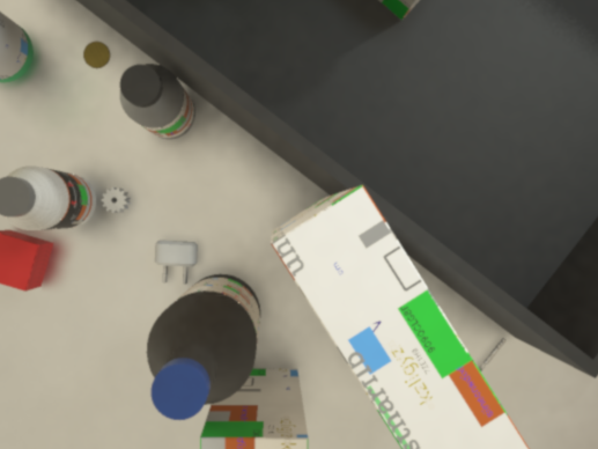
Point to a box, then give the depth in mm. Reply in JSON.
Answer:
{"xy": [256, 448], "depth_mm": 463}

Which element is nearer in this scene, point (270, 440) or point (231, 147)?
point (270, 440)

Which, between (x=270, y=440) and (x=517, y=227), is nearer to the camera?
(x=270, y=440)

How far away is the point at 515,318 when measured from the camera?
20.57 inches

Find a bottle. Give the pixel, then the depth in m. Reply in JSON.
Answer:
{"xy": [204, 346], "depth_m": 0.430}

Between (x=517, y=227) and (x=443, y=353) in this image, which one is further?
(x=517, y=227)

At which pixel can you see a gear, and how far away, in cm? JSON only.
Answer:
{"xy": [119, 197], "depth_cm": 65.0}

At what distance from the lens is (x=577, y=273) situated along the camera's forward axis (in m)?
0.634

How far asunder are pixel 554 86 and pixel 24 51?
19.47 inches

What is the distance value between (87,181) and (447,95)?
350mm

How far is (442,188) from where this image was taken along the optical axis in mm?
676

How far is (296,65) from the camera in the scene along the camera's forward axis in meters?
0.669

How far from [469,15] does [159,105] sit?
0.316 m

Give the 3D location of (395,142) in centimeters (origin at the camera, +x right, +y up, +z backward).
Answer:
(9.1, 7.7, -67.4)

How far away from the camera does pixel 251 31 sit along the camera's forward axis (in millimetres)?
668

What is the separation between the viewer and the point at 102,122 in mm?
667

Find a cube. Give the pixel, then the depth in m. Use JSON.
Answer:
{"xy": [15, 259], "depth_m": 0.622}

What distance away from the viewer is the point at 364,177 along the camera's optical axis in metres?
0.673

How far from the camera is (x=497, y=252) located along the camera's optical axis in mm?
679

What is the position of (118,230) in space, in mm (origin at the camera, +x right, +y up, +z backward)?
(-172, -6, -669)

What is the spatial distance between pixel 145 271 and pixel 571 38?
1.510 ft
